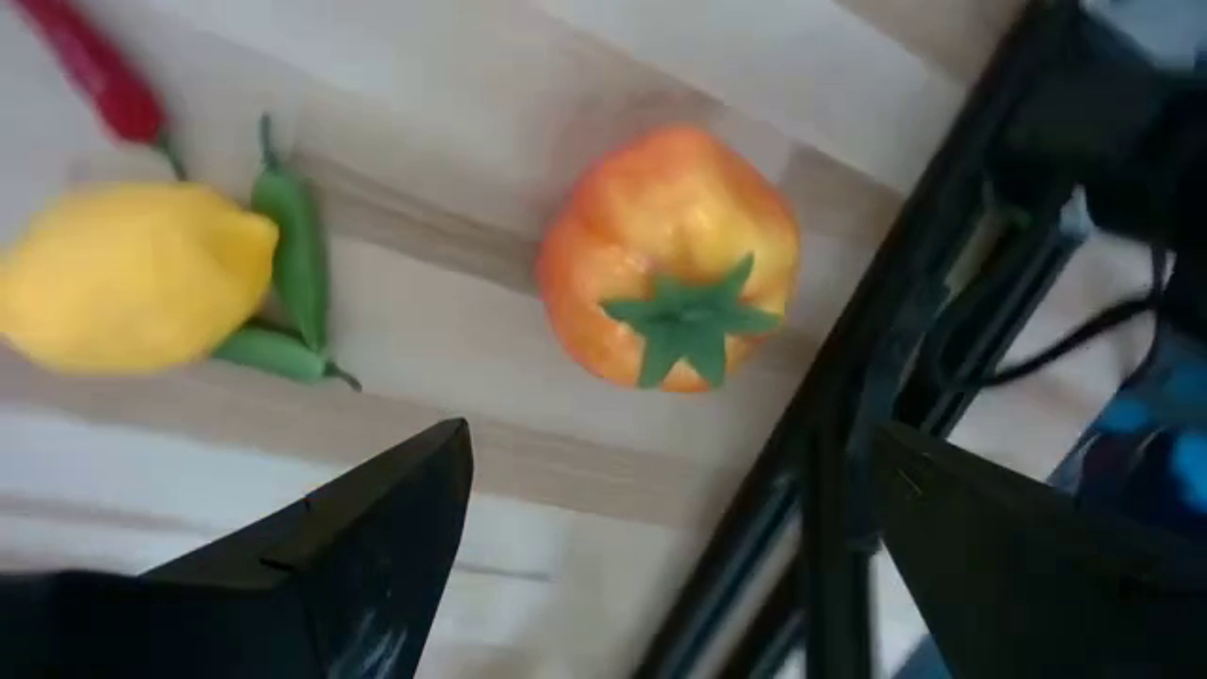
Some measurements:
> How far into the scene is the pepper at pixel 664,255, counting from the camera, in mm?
It's 167 millimeters away.
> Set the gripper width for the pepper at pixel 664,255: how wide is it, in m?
0.078 meters
